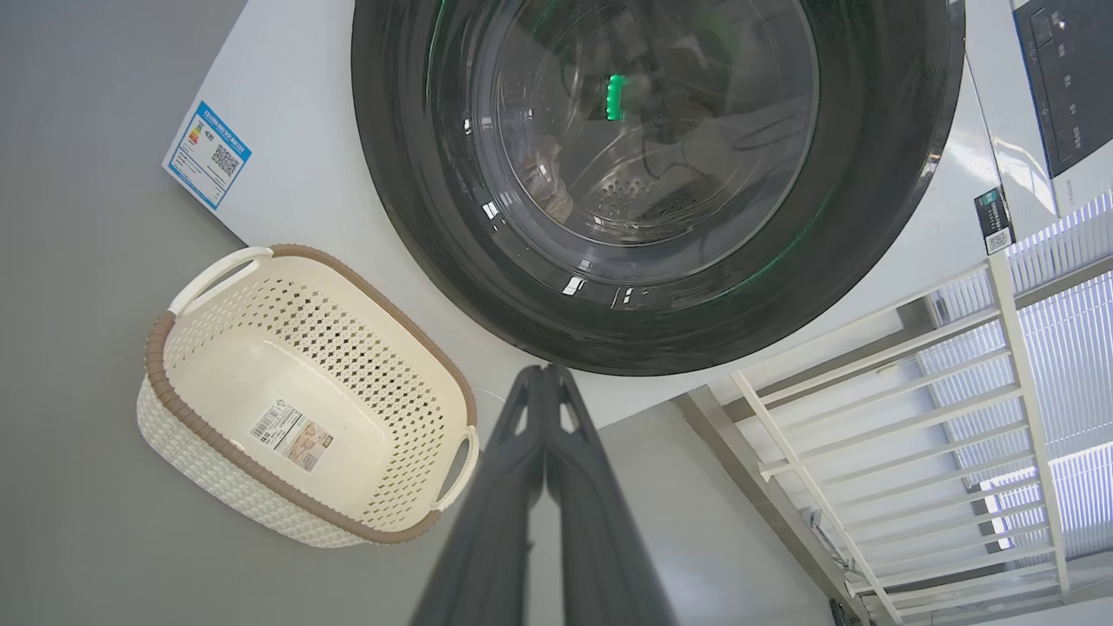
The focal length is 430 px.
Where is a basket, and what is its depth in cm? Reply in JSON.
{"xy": [303, 396], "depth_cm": 47.4}
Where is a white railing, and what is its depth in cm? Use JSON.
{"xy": [869, 435], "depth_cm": 149.9}
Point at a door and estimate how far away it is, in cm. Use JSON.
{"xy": [869, 218], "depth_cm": 32.6}
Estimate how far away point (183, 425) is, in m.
0.274
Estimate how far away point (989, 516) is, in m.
1.424
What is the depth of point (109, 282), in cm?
38.3
